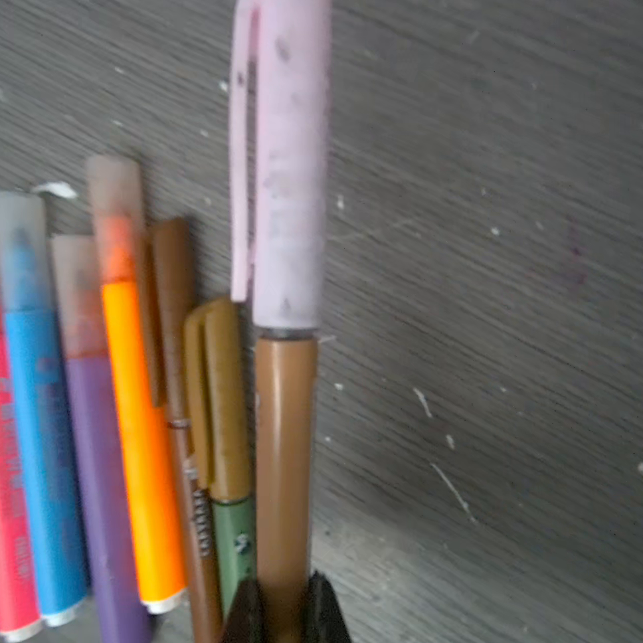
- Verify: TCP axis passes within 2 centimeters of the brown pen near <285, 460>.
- No.
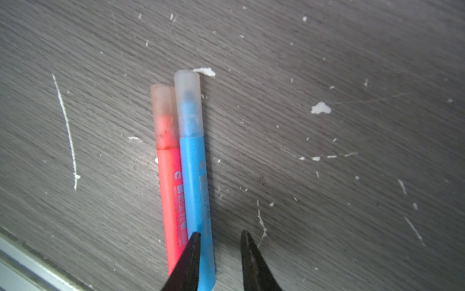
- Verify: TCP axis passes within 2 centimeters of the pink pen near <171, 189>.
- No.
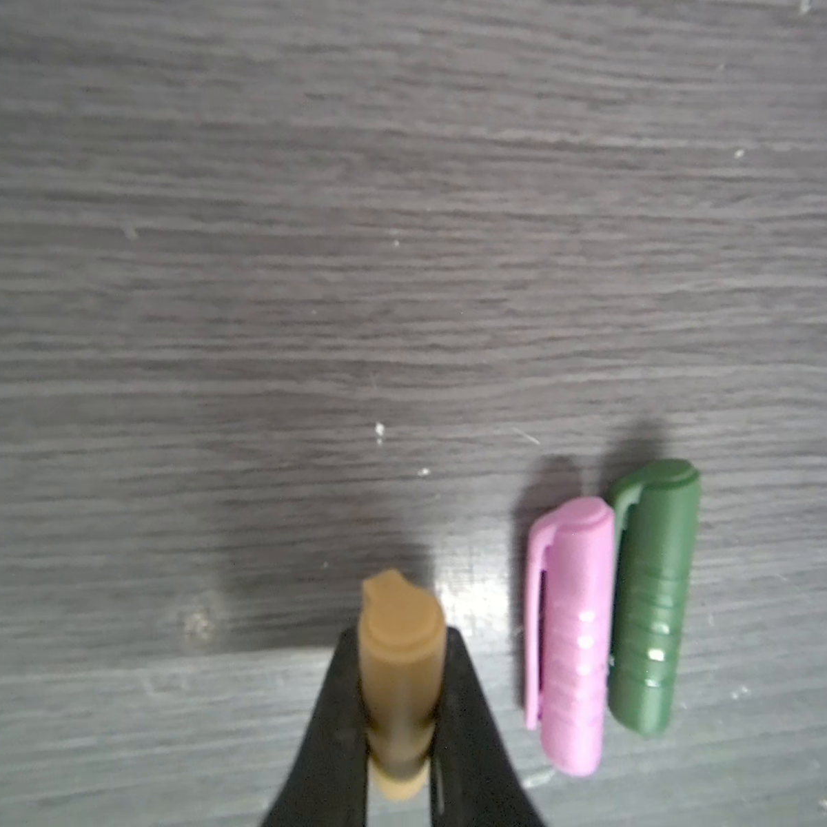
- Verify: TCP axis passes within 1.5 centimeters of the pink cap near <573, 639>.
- No.
